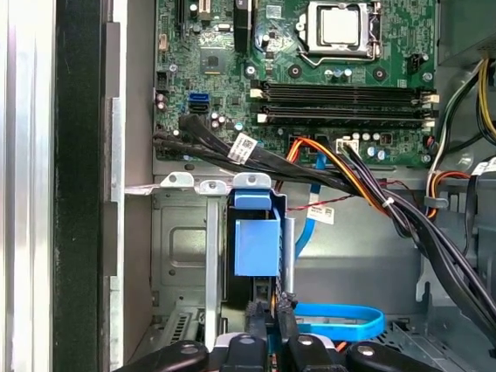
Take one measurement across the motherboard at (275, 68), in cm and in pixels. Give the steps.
Real span ≈ 24.3 cm
Edge pixels: (155, 68), (433, 68)
Span in the image = 433 − 155 = 278 px
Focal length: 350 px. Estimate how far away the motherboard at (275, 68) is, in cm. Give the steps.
Distance from the camera = focal length × real span ÷ span in the image = 350 × 24.3 ÷ 278 = 30.6 cm
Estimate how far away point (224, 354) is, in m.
0.11
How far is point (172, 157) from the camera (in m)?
0.30
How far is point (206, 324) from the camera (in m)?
0.16
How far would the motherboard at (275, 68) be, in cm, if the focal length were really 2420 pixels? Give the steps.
Distance from the camera = focal length × real span ÷ span in the image = 2420 × 24.3 ÷ 278 = 211.5 cm
